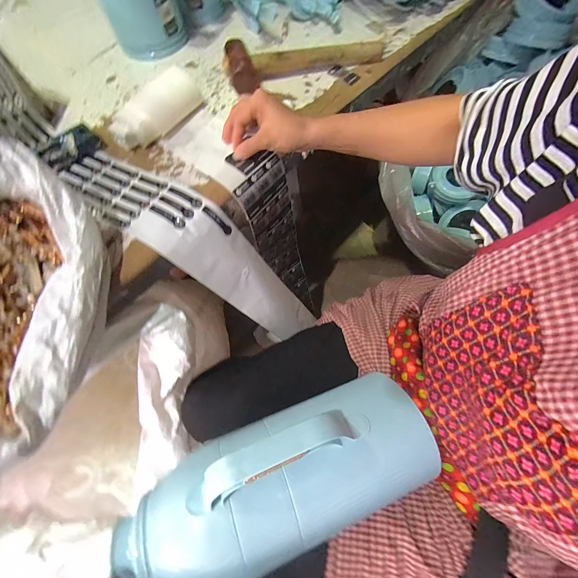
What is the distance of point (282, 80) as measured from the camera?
472mm

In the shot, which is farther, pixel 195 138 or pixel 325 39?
pixel 325 39

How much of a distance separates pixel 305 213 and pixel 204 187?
27.38 inches

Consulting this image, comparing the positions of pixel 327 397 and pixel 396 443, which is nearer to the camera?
pixel 396 443

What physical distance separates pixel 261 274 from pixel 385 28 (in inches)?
22.01

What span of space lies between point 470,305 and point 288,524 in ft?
0.88

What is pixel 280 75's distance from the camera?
0.48 m

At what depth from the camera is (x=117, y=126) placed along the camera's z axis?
405 millimetres

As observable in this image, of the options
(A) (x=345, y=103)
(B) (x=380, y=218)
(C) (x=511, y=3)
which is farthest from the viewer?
(B) (x=380, y=218)

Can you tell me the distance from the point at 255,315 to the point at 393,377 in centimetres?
25.4

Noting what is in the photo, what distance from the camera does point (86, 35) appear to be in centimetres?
55.8

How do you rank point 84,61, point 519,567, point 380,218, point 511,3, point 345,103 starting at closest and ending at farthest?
point 519,567 < point 345,103 < point 84,61 < point 511,3 < point 380,218

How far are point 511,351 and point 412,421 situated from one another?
140mm

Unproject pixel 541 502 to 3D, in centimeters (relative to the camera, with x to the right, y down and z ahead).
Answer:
(18.5, 15.6, 19.6)

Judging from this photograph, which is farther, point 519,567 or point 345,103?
point 345,103

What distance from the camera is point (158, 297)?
0.43m

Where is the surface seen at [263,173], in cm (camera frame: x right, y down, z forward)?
(-3.8, -17.4, 40.3)

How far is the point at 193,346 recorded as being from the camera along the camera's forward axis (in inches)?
16.58

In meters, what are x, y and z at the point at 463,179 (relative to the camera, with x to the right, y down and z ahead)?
(0.227, -0.142, 0.348)

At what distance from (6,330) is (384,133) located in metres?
0.51

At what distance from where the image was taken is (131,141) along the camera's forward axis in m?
0.41

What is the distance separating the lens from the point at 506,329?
0.772 ft

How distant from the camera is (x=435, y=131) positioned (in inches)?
13.49
